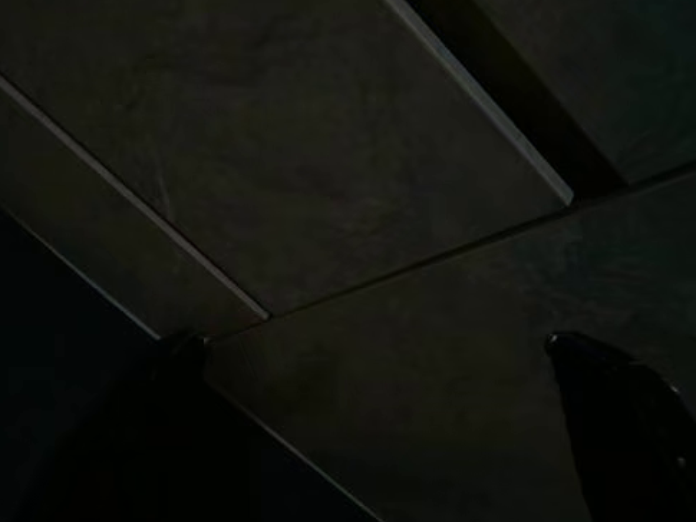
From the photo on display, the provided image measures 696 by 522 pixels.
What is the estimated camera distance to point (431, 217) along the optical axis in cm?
23.6

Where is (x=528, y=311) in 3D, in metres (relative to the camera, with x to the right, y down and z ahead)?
(0.076, 0.021, 0.248)

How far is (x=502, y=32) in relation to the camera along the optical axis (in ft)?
0.55

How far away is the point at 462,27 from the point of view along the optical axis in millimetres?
174

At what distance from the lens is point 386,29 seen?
0.18m

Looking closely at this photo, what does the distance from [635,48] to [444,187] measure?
83mm

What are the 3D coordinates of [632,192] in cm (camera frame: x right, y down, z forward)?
(8.8, -2.1, 18.2)

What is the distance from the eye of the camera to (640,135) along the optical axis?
0.17 m

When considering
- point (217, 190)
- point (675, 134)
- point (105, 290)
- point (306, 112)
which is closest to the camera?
point (675, 134)

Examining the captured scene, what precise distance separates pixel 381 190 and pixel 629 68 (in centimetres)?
10.6

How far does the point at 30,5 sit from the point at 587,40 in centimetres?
24.8

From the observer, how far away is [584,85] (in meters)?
0.17

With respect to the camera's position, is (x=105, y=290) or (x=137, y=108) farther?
(x=105, y=290)

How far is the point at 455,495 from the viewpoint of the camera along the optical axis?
454 mm

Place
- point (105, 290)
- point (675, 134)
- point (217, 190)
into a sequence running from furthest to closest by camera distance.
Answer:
point (105, 290) → point (217, 190) → point (675, 134)

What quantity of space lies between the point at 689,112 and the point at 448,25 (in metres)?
0.07

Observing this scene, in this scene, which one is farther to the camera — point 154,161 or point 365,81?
point 154,161

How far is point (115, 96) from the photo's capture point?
289mm

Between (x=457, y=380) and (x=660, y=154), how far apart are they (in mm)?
181

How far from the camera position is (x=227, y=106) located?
0.821 ft

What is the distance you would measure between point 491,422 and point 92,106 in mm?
280

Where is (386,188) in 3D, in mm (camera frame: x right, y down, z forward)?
(16, -29, 237)

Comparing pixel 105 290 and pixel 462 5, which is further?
pixel 105 290
